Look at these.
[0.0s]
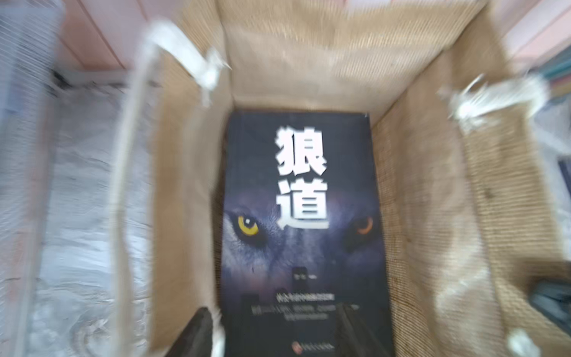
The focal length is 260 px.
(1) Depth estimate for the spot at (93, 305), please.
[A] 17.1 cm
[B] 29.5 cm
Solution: B
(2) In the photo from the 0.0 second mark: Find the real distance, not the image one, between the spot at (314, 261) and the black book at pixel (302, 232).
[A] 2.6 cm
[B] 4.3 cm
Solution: A
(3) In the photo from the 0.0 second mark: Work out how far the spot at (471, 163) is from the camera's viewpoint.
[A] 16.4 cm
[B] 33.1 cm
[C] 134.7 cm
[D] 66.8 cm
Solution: A
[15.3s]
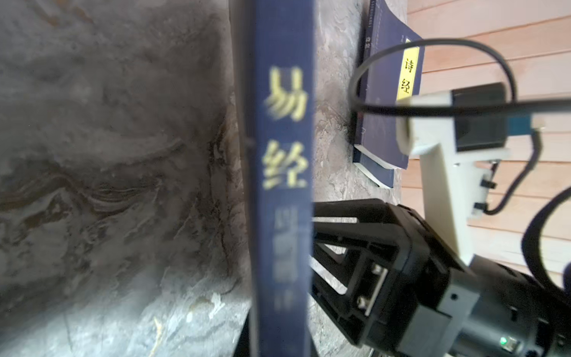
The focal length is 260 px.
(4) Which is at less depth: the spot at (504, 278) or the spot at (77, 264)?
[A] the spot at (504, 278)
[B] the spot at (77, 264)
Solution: B
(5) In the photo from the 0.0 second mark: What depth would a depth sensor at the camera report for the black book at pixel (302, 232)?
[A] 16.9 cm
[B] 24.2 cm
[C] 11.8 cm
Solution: B
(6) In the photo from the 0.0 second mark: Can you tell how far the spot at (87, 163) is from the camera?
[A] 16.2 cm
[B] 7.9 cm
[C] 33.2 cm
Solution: C
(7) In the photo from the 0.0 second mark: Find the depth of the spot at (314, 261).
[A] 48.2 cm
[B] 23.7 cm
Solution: B
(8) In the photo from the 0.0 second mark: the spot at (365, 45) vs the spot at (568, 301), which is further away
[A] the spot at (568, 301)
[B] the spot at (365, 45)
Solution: B
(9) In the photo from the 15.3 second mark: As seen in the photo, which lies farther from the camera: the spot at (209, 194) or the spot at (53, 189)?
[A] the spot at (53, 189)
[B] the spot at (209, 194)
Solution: B
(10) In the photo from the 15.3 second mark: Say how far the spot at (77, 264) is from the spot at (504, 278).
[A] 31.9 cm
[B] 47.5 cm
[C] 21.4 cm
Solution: C
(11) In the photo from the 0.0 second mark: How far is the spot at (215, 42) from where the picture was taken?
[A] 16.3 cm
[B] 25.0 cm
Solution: A
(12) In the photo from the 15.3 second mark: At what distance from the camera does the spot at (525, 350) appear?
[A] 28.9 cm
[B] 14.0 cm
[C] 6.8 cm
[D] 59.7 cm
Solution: B
